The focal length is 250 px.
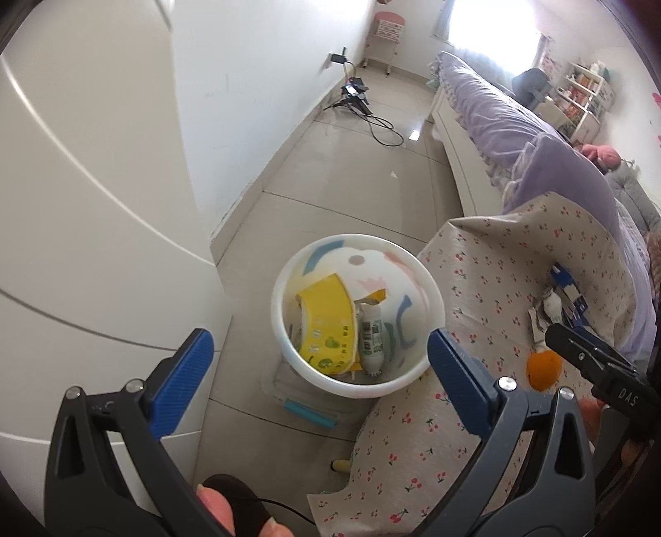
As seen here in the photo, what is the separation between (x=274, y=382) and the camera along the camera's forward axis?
1.177 feet

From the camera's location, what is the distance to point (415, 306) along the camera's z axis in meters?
0.303

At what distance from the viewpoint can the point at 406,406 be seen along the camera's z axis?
225 millimetres

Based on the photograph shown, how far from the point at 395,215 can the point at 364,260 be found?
53.1 cm

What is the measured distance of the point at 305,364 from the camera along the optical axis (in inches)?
8.41

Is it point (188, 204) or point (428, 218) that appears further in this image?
point (428, 218)

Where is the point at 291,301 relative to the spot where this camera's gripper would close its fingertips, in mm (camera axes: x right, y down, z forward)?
(-32, 13, 153)

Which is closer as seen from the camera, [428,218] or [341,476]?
[341,476]

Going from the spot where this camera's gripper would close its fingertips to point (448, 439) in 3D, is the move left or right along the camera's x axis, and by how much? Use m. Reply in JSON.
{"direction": "right", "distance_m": 0.123}

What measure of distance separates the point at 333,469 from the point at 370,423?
0.232 metres

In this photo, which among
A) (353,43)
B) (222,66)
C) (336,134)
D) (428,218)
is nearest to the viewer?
(222,66)

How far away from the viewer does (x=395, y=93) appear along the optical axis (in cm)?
167.7

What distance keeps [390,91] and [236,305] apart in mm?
2008

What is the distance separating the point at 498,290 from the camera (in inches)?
11.20

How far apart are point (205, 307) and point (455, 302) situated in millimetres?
339

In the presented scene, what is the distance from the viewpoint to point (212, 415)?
0.400 m

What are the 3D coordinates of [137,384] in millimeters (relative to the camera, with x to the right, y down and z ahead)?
(-60, 41, 60)

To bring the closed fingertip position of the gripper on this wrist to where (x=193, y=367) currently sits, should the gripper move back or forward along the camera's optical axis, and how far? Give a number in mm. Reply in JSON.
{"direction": "back", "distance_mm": 48}

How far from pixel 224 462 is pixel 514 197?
71.8 cm

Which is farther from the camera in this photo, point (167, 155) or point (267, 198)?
point (267, 198)

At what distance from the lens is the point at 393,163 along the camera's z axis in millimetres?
992

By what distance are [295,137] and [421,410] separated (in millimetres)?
963

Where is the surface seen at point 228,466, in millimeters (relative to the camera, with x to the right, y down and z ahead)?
(-177, 403, 346)

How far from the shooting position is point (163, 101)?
0.139 metres

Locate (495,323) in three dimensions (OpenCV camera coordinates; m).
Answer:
(0.220, 0.080, 0.255)

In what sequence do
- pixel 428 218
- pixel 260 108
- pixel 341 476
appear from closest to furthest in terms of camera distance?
pixel 341 476 → pixel 260 108 → pixel 428 218

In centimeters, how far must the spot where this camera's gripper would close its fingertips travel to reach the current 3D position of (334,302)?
17.4
